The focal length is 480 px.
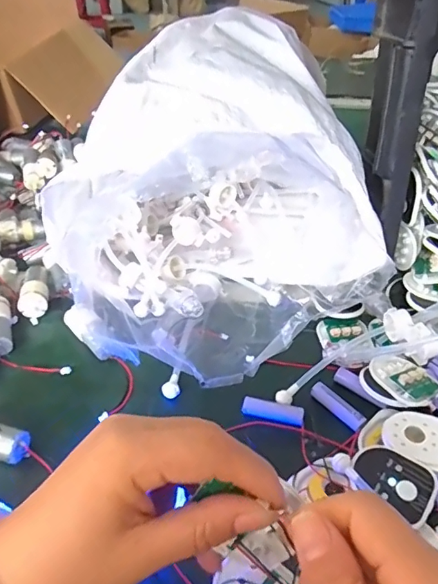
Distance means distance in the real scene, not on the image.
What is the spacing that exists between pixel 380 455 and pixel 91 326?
273 mm

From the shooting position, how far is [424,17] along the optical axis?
0.382 metres

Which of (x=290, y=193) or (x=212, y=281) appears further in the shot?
(x=290, y=193)

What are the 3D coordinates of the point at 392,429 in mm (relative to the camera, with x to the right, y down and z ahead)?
(137, 108, 376)

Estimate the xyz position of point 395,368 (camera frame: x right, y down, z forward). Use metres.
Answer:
(0.154, 0.066, 0.415)

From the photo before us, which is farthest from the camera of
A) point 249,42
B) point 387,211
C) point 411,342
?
point 249,42

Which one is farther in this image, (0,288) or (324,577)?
(0,288)

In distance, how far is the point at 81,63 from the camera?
2.925ft

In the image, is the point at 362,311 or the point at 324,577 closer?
the point at 324,577

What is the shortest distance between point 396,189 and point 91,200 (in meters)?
0.297

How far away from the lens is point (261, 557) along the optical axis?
0.233 m

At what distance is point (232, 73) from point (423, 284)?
29.8 centimetres

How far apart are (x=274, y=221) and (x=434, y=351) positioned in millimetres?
225

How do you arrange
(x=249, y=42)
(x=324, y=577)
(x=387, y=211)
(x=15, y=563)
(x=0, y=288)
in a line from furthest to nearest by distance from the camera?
(x=249, y=42)
(x=0, y=288)
(x=387, y=211)
(x=15, y=563)
(x=324, y=577)

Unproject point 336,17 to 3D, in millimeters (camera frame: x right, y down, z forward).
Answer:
(624, -1461, 2495)

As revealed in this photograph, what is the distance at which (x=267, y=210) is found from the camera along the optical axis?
1.788 ft

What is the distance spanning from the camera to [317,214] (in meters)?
0.522

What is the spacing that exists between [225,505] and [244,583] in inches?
5.33

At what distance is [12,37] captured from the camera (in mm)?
1018

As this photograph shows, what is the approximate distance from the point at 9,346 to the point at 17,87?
512mm

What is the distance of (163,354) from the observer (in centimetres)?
40.4

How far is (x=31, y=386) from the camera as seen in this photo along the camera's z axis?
0.425 meters

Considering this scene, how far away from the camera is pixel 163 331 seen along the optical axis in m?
0.448
